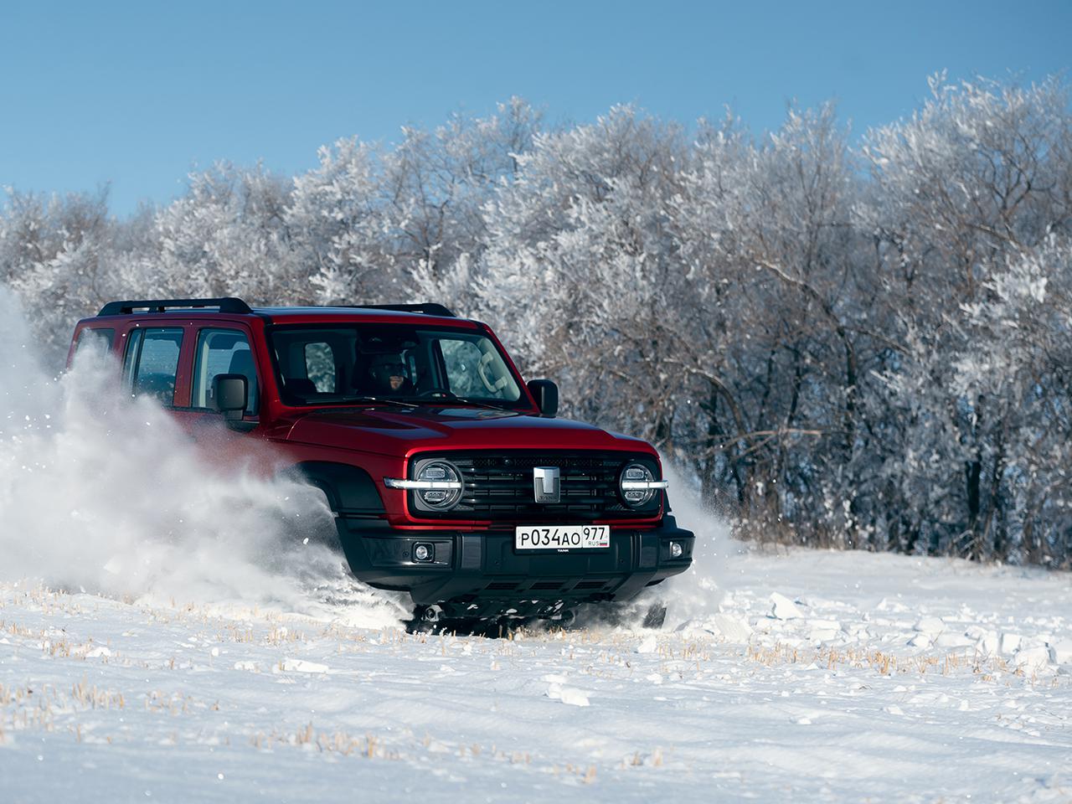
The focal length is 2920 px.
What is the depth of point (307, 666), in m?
12.708
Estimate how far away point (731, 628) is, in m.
18.441
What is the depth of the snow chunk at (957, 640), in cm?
1901.6
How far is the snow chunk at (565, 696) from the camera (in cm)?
1199.7
